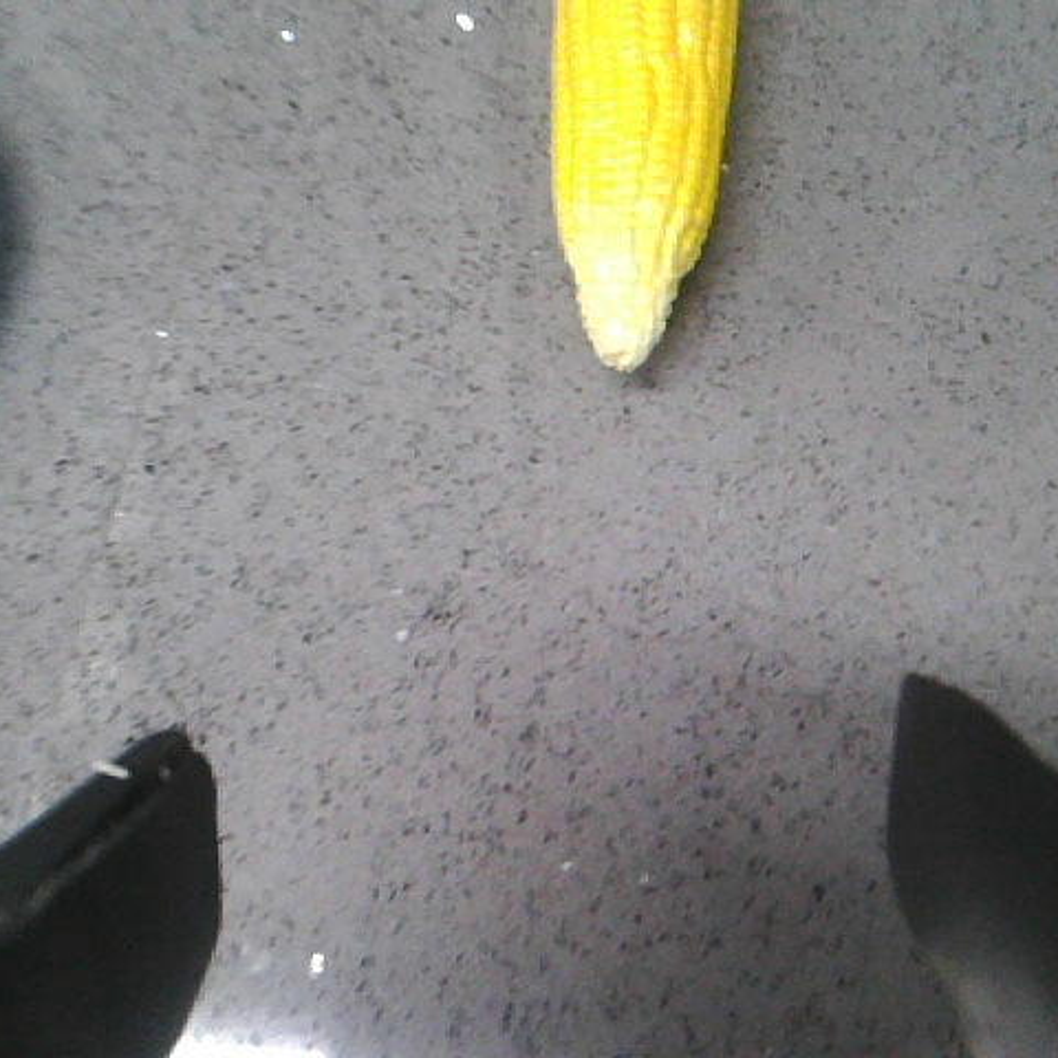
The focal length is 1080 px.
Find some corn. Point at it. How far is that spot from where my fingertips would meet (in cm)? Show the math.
Where the fingertips would meet: pixel (567, 801), depth ≈ 11.7 cm
Corn: pixel (642, 67), depth ≈ 26.6 cm
Forward = object depth - fingertip depth = 26.6 - 11.7 = 14.9 cm
Right of the fingertips ≈ 2.2 cm
Down from the fingertips ≈ -13.8 cm
Distance = √(forward² + right² + down²) = √(14.9² + 2.2² + (-13.8)²) = 20.4 cm
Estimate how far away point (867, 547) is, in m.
0.263
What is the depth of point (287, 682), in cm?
25.3
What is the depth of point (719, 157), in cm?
27.7
